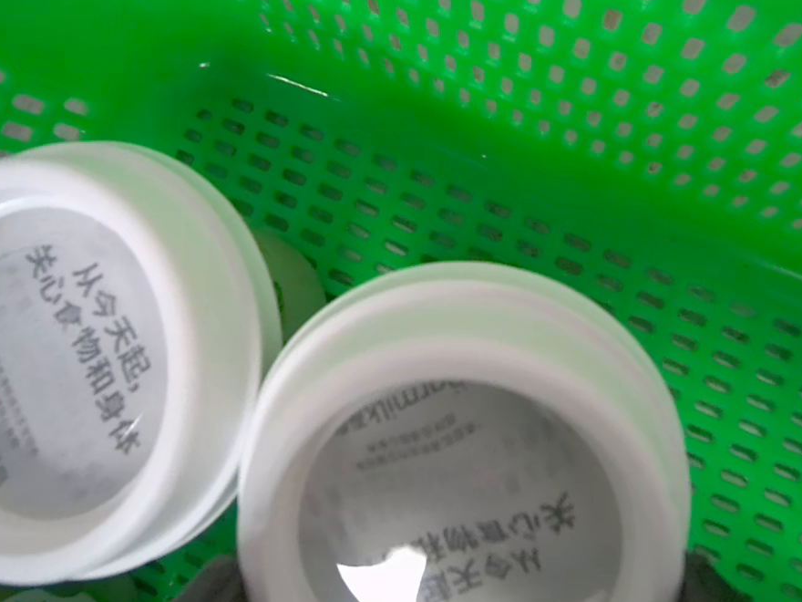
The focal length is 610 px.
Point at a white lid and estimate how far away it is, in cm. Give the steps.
Position in the image: (464, 402)
Edges: (240, 502), (688, 525)
Apparent span = √((688 − 240)² + (525 − 502)²) = 449 px
Physical span ≈ 6.2 cm
Depth = focal length × physical span ÷ apparent span = 610 × 6.2 ÷ 449 = 8.4 cm
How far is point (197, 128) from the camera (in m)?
0.181
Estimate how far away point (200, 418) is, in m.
0.096
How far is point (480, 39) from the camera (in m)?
0.125
